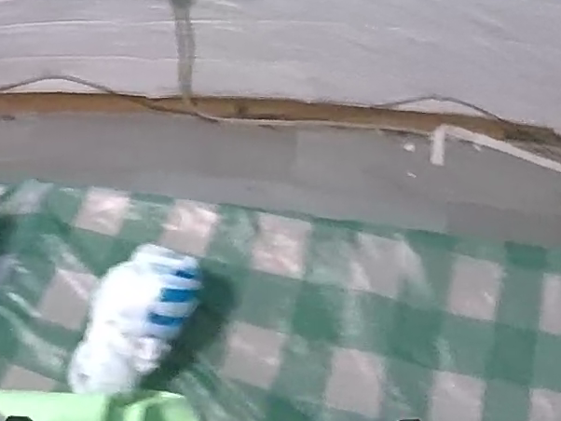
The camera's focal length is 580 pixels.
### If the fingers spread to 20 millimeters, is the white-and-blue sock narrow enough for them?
No

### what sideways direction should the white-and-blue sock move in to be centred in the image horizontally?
Right

